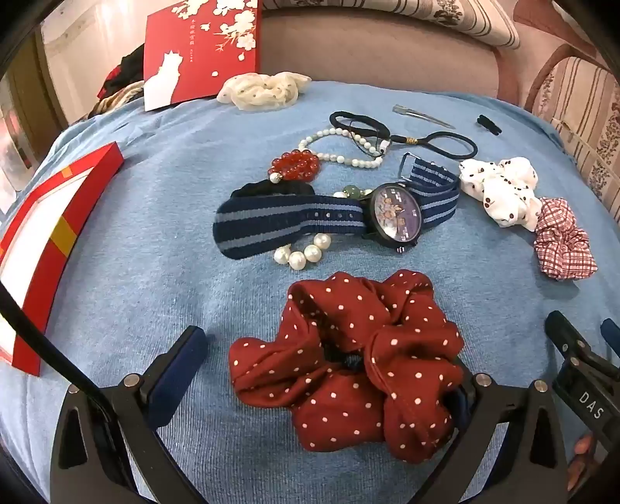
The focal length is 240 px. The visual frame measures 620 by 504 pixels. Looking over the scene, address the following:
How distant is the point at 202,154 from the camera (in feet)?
0.639

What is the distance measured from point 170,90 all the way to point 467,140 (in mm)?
485

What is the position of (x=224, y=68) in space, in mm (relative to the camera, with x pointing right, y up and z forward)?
(-142, 324, 291)

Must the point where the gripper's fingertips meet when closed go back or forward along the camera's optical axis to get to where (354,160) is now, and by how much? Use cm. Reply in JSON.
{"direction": "forward", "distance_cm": 3.9}

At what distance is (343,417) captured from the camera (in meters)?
0.068

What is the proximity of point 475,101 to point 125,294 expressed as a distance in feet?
2.091

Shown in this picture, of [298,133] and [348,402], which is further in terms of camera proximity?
[298,133]

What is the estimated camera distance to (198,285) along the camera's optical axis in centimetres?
12.3

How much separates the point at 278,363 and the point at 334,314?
28 millimetres

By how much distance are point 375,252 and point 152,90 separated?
0.494 metres

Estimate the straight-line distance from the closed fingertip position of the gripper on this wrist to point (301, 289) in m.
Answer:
0.043

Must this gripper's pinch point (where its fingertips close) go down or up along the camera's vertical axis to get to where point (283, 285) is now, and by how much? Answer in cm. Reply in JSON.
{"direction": "up", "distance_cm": 2.2}

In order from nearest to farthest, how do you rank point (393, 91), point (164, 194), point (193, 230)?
point (193, 230) → point (164, 194) → point (393, 91)

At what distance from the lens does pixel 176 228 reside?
0.147m

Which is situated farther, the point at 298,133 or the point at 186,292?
the point at 298,133

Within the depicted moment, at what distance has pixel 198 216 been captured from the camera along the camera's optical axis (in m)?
0.152

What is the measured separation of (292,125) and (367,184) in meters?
0.121

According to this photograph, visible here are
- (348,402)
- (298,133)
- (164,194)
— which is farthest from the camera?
(298,133)

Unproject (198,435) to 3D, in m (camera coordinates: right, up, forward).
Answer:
(-0.050, -0.079, 0.078)

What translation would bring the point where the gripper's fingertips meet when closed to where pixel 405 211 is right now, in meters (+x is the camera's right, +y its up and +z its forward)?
(0.059, 0.064, 0.004)

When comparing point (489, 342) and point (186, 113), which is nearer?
point (489, 342)

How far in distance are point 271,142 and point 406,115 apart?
182mm

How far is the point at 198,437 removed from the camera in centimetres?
7.7

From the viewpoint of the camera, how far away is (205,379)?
9.4 cm

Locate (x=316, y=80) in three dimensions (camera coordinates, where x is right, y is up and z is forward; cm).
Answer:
(1.7, 36.1, 38.2)

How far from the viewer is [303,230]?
119mm

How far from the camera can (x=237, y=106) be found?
250mm
